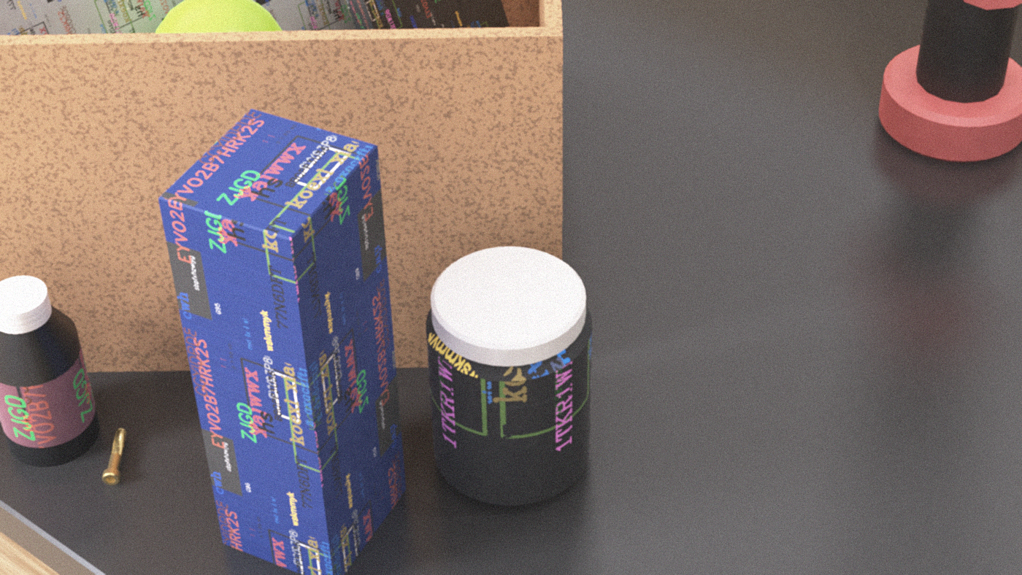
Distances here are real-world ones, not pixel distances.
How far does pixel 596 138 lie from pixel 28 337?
420 millimetres

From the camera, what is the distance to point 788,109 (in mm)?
1185

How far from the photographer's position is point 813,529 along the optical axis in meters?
0.91

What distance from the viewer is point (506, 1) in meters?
1.18

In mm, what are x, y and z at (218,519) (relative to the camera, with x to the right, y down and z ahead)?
(-147, 117, 892)

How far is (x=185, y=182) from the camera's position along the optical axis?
76.4cm

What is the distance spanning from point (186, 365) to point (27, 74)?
0.674ft

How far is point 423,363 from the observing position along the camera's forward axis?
3.279 feet

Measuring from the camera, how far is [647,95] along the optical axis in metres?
1.20

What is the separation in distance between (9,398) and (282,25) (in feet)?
0.88

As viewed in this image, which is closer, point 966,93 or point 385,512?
point 385,512

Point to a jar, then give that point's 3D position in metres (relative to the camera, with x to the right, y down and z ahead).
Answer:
(509, 375), at (-0.001, 0.043, 0.855)

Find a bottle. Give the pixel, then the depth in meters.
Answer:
(42,379), 0.908 meters

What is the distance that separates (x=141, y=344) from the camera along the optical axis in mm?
990

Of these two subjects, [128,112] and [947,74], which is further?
[947,74]

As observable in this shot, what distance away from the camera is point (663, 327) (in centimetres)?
102.3

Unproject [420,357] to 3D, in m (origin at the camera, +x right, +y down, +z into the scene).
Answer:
(-0.051, 0.040, 0.997)

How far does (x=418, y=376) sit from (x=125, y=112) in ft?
0.74

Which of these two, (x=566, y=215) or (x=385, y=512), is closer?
(x=385, y=512)
